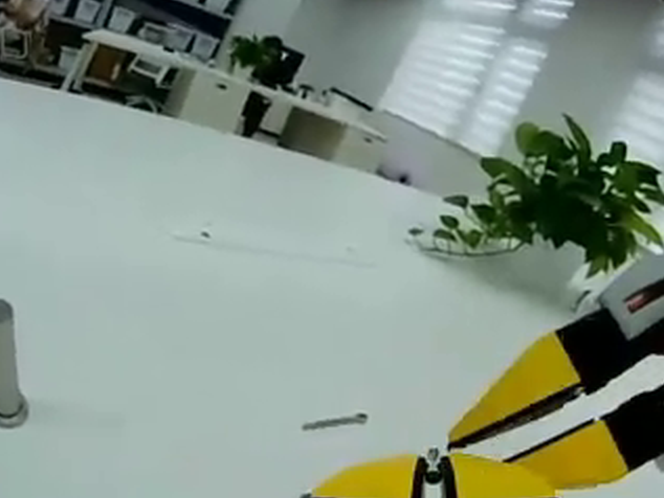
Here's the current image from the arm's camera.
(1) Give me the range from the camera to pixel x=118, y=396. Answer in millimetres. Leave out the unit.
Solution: 234
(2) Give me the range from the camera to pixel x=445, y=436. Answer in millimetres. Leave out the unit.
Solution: 313
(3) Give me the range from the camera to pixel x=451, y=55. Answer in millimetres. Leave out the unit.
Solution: 3661
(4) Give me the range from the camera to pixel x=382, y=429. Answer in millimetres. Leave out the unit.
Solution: 299
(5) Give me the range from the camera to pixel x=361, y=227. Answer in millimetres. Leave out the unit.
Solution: 763
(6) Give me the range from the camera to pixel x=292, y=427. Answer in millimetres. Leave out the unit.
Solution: 271
